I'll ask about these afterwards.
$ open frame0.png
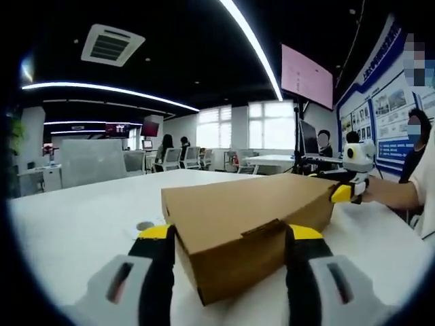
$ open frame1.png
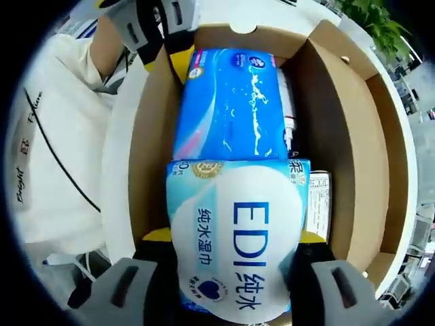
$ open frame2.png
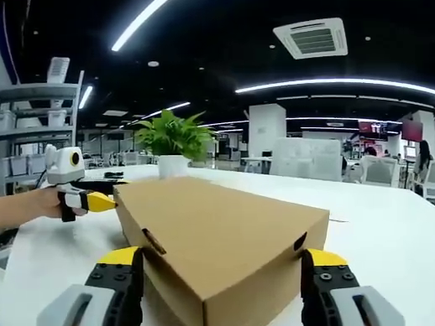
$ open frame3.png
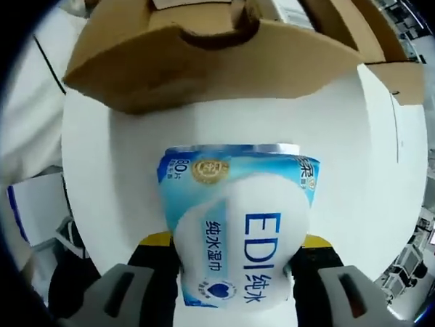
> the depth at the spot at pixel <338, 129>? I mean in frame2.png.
465.7 centimetres
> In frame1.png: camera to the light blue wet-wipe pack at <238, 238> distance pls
6.6 centimetres
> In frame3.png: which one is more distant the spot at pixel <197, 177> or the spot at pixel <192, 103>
The spot at pixel <192, 103>
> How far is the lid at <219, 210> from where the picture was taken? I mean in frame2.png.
16.2 centimetres
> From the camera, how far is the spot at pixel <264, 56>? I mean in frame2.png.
261.3 centimetres
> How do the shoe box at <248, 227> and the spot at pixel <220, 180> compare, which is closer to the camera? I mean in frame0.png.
The shoe box at <248, 227>
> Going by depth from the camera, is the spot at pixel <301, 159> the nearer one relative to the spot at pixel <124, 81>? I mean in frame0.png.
Yep
